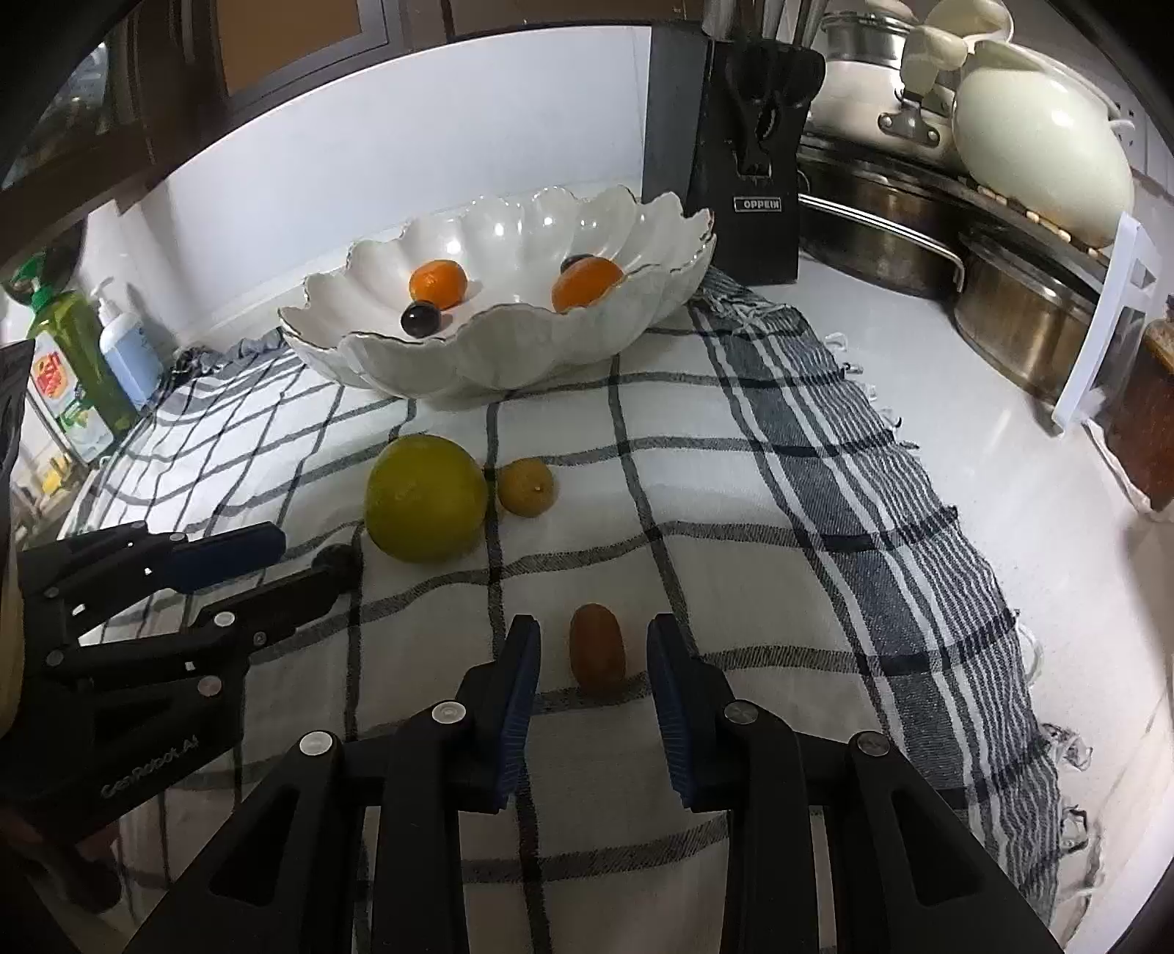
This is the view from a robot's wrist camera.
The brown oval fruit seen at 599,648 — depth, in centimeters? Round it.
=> ~13 cm
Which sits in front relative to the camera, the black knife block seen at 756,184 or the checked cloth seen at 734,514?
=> the checked cloth
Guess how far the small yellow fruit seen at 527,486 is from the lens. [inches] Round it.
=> ~7 in
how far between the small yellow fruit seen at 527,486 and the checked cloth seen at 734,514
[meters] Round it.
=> ~0.08 m
